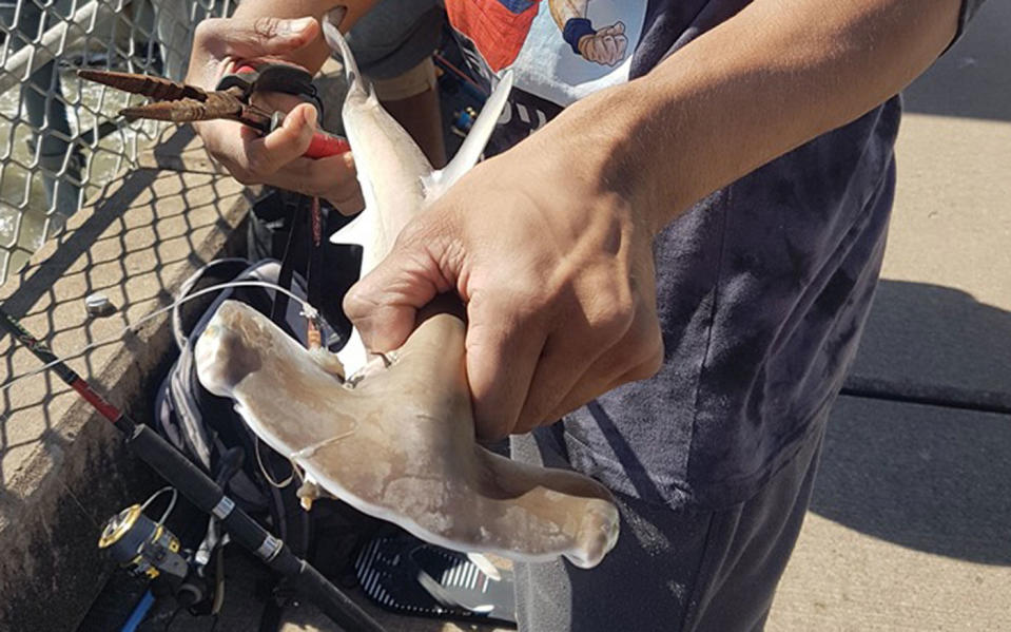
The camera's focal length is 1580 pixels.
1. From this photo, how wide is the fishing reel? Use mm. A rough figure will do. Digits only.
74
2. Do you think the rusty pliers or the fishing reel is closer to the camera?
rusty pliers
